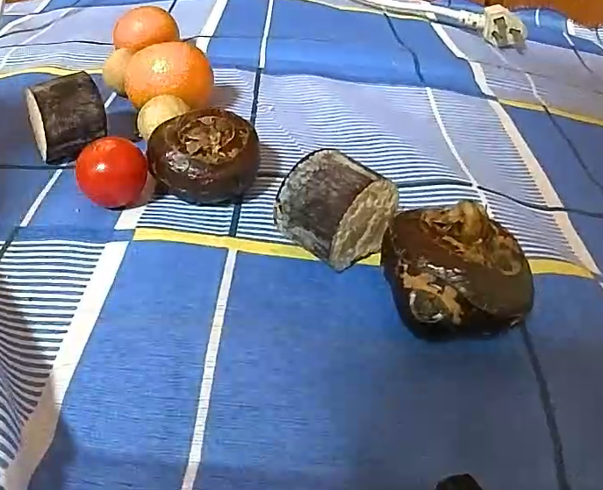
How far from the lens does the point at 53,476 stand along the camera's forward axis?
0.103m

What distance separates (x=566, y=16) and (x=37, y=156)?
0.522 m

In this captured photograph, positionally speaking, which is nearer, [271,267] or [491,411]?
[491,411]

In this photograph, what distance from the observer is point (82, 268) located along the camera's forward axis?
0.526 feet

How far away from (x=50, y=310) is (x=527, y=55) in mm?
383

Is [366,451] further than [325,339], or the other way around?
[325,339]

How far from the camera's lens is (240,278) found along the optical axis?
0.163m

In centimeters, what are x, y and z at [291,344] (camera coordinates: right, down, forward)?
(-0.2, 2.7, 14.4)

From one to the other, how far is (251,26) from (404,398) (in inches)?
11.58

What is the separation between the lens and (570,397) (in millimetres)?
137

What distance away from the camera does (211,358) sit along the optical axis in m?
0.137

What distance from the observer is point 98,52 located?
31.7 cm

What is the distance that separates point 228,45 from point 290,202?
0.640ft

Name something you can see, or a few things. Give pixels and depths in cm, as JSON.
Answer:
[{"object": "blue checked cloth", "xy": [305, 410], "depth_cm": 12.7}, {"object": "dark brown round fruit", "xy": [204, 156], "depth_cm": 18.6}, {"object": "red tomato", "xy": [112, 171], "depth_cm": 17.7}]

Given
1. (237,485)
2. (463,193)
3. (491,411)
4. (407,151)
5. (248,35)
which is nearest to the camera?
(237,485)

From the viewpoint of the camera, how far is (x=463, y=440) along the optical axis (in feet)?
0.406

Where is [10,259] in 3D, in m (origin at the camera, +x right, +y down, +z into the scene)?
(-0.096, 0.003, 0.162)

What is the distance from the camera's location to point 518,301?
14.5 centimetres
